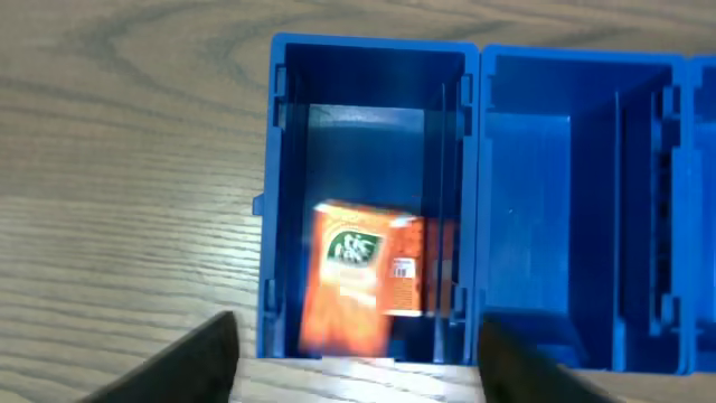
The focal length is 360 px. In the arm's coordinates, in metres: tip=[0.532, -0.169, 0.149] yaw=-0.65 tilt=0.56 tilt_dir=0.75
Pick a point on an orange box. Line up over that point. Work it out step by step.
Orange box: at (360, 284)
Going straight down, the gripper lands at: (342, 282)
Offset right in the image ≈ 0.010 m
Offset up in the image ≈ -0.001 m
Image right, in the arm's axes = (cos(yaw), sin(yaw)) = (cos(-0.65), sin(-0.65)) = (0.796, -0.605)
Image up, in the arm's axes = (-sin(yaw), cos(yaw)) = (0.605, 0.796)
Move = offset right × image right + offset up × image up = 0.010 × (0.796, -0.605) + (-0.001) × (0.605, 0.796) = (0.007, -0.007) m
Target = tip + move = (0.532, -0.169) + (0.007, -0.007) = (0.539, -0.176) m
Length of the move = √(0.007² + (-0.007)²) = 0.010 m
Lined up to begin with (within 0.02 m)? 0.010 < 0.02, so yes
